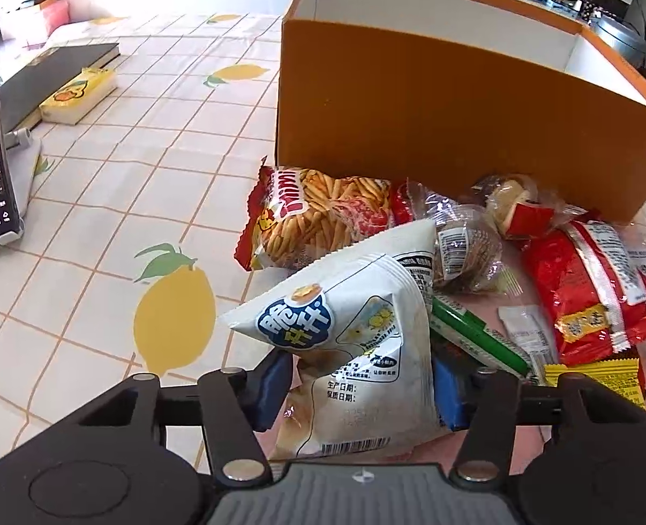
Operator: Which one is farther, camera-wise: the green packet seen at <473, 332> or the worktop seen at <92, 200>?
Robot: the worktop
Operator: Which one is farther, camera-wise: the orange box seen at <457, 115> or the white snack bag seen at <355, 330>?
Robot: the orange box
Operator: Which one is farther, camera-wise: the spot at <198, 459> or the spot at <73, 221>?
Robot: the spot at <73, 221>
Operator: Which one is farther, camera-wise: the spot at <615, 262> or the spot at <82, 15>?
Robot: the spot at <82, 15>
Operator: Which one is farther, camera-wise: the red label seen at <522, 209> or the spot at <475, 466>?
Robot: the red label seen at <522, 209>
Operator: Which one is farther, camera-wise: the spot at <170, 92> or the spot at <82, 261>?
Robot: the spot at <170, 92>
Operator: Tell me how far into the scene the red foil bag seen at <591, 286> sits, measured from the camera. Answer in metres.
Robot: 0.191 metres
